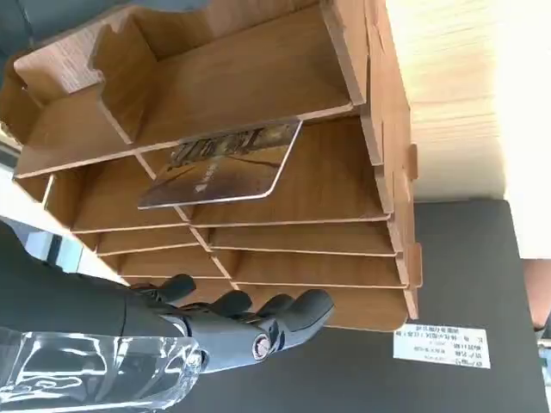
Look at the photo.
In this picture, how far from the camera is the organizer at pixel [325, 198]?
Depth: 16.9 cm.
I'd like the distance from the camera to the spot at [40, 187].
Somewhere near 22.5 cm.
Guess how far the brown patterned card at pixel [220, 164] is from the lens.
Maybe 12.7 cm.
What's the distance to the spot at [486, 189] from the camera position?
Somewhere near 35.3 cm.
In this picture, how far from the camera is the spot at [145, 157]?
It's 16.8 cm away.
